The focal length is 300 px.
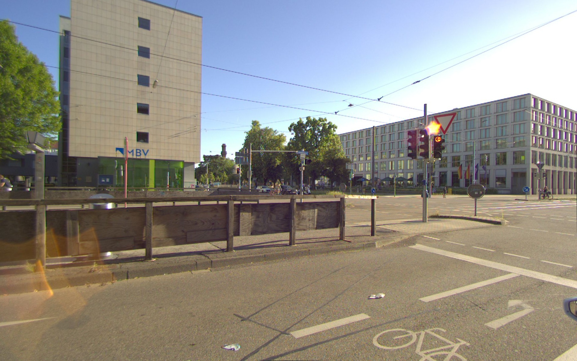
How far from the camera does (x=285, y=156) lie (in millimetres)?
70784

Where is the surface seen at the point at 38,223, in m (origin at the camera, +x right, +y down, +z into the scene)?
(-3.64, 0.57, 4.27)

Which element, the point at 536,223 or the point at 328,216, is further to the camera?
the point at 536,223

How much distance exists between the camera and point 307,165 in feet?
203

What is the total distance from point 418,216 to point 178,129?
32951mm

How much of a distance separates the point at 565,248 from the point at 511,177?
80.6 m

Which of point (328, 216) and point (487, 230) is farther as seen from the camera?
point (487, 230)

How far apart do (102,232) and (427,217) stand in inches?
452

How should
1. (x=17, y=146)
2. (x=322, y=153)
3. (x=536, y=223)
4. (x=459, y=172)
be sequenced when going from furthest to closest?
1. (x=459, y=172)
2. (x=322, y=153)
3. (x=17, y=146)
4. (x=536, y=223)

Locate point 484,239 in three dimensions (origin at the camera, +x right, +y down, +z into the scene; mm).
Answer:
(5258, 1479, 8016)

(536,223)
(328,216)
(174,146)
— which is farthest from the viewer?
(174,146)

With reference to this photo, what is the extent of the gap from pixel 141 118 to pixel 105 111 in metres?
3.75

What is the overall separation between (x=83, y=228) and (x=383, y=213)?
12536 mm

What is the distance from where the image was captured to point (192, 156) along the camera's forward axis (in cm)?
3870

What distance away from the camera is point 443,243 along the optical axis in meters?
7.47

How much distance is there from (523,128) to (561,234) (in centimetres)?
7831

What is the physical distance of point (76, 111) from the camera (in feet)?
107

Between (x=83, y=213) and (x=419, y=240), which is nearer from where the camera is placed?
(x=83, y=213)

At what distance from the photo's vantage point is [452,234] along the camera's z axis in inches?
342

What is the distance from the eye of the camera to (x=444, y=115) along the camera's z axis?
428 inches

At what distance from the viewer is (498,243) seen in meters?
7.44

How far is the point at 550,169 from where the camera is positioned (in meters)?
77.6

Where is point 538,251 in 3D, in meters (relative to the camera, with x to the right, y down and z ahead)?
(5.61, 1.50, 6.71)
